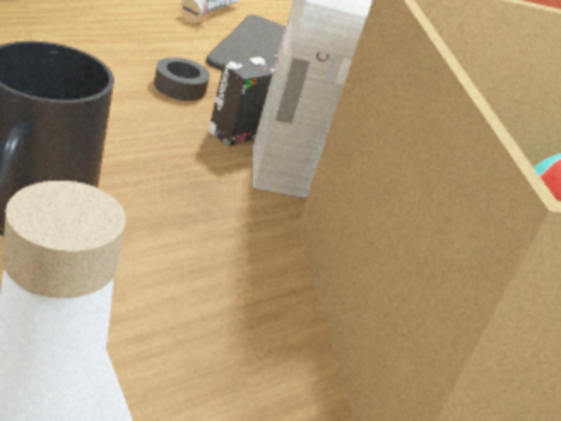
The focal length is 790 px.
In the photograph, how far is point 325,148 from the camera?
589 millimetres

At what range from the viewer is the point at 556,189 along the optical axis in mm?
443

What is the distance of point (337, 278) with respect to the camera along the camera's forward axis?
1.774 ft

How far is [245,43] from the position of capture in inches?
34.31

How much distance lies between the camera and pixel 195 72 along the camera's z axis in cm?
77.7
